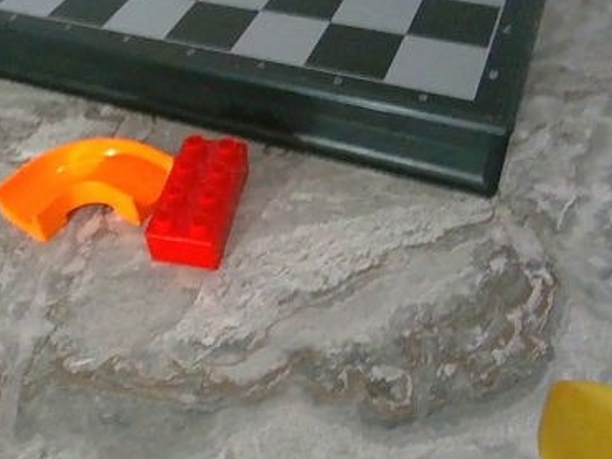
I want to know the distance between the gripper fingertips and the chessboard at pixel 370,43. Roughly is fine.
Roughly 26 cm.
